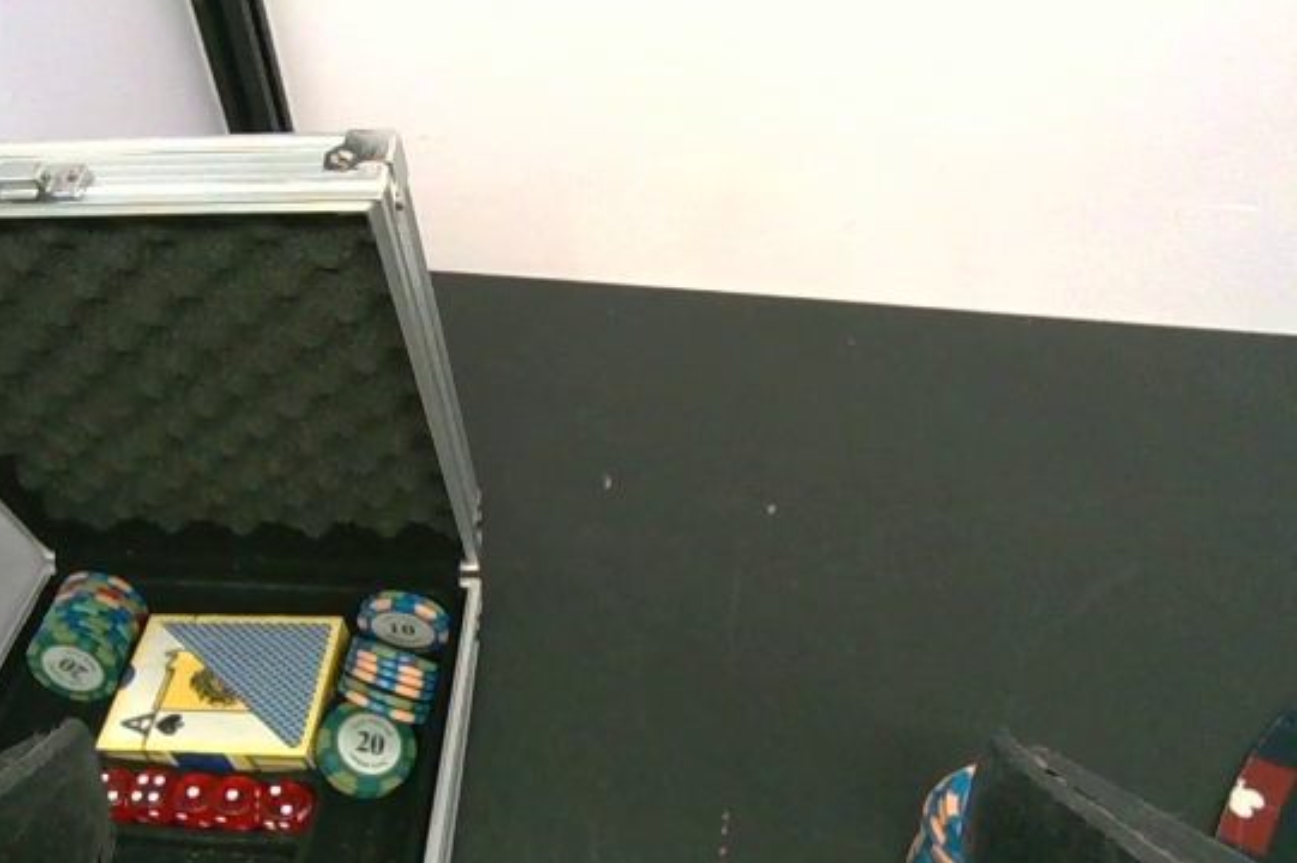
**Question:** From this photo, how wide is the chip located at (368,753) (centimeters)?
**Answer:** 3.9

**Question:** Let me know the depth of the chip located at (368,753). I need it in centimeters.
**Answer:** 37.1

**Question:** How far does the case located at (171,346) sit from the chip located at (368,753) (centimeters)?
**Answer:** 17.3

